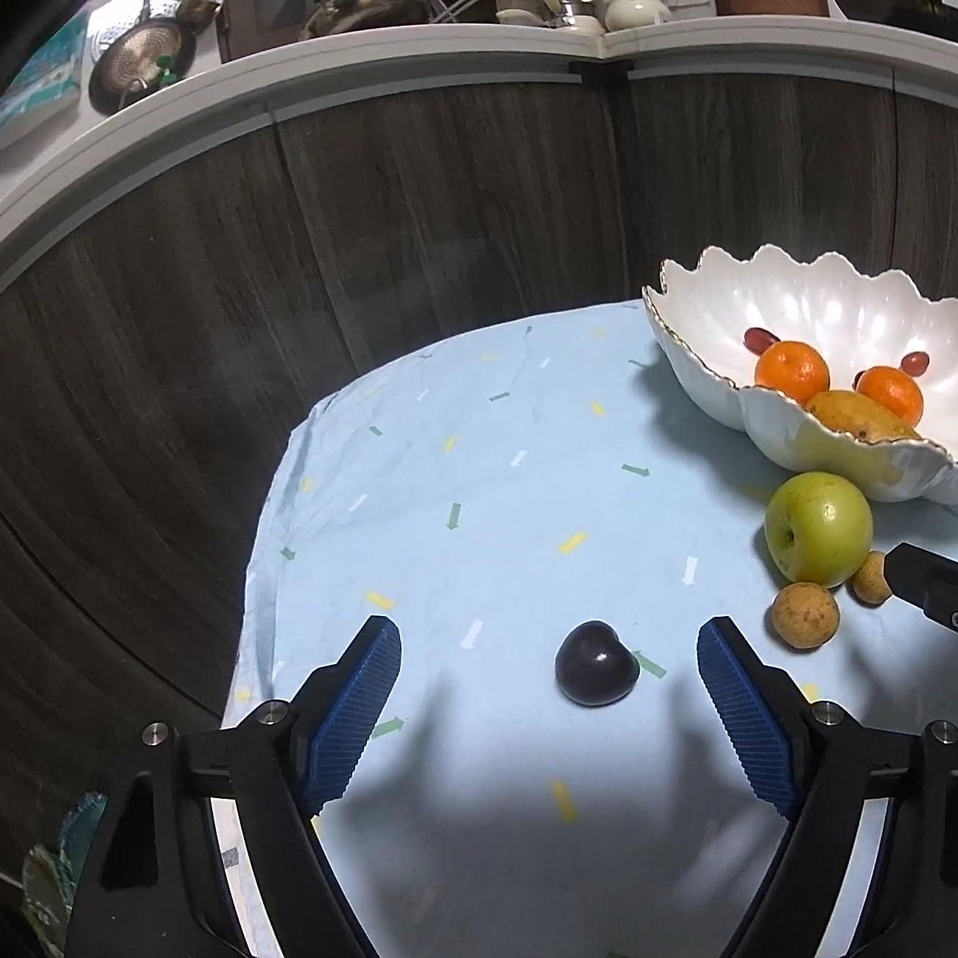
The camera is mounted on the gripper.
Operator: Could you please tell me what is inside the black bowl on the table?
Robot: The bowl is actually white, and it holds two orange citrus fruits, a yellowish fruit and some small red fruits.
Operator: How far do you reckon the dark plum near [596, 671] is from the object near [478, 441]? Reply in plain English.
Robot: It's about 17.3cm.
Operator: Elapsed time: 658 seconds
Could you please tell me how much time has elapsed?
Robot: 658 seconds
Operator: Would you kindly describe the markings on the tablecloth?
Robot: Small scattered green, yellow and white arrows
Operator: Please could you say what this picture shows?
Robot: A gripper with two open jaws is over a table where a dark round fruit lies, with other fruit and a scalloped dish to the right.
